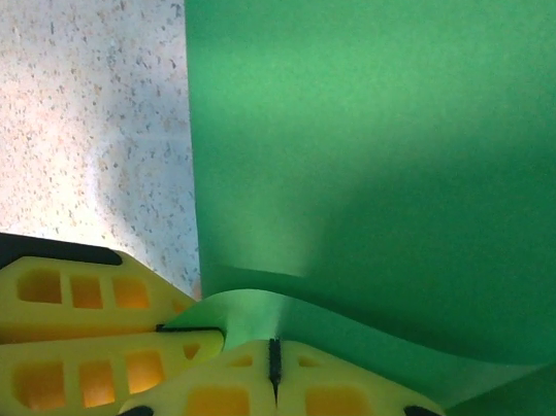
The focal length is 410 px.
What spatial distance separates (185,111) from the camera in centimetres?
12.4

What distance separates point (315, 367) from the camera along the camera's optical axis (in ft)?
0.251

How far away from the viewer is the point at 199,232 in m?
0.125

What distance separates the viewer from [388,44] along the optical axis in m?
0.075

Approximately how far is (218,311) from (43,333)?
0.042 metres

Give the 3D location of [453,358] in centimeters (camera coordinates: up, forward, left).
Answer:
(-2.7, 7.1, -3.1)

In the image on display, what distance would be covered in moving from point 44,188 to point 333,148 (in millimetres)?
205

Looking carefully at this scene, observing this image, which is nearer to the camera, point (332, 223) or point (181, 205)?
point (332, 223)

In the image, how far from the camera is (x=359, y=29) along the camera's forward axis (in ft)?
0.259

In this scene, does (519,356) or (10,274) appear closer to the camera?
(519,356)

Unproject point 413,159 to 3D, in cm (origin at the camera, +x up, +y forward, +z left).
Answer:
(0.9, 7.5, -2.5)

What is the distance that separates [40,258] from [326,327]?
7.4 cm

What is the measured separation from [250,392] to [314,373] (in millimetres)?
13

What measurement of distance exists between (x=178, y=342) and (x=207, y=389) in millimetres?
38

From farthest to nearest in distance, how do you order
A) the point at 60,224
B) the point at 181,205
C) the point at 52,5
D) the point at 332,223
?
the point at 60,224, the point at 52,5, the point at 181,205, the point at 332,223

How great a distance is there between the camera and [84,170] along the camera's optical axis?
7.28 inches

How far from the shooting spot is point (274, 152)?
0.098m

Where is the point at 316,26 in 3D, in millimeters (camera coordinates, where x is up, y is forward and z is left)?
(38, 86, -8)

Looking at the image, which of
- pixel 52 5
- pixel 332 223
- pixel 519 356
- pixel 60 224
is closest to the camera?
pixel 519 356

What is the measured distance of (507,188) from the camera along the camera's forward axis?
64 millimetres

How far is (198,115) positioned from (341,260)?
6.0cm

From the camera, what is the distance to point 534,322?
0.064 meters
